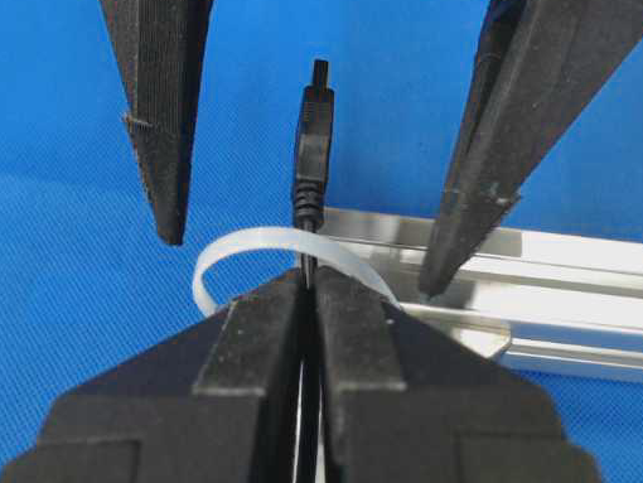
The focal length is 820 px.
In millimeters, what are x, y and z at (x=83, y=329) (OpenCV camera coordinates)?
(-64, 24, 218)

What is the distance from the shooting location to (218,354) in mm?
105

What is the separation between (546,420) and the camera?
0.085 meters

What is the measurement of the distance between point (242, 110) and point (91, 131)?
0.048m

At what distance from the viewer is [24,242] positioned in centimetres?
23.1

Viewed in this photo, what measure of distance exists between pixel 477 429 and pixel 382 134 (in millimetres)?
186

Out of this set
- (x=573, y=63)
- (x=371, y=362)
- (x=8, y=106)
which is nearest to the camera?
(x=371, y=362)

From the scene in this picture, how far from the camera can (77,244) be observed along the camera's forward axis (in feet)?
0.762

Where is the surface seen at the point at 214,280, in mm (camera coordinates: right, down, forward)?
(-30, 11, 229)

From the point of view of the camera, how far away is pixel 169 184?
148 millimetres

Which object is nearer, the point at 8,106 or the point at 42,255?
the point at 42,255

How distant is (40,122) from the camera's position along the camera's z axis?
0.254 meters

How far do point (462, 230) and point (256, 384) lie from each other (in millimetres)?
62

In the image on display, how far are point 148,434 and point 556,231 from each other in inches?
7.41

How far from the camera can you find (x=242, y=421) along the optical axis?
0.087m

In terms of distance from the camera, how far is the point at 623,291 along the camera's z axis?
8.05 inches

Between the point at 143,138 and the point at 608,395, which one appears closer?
the point at 143,138

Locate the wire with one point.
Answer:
(315,149)
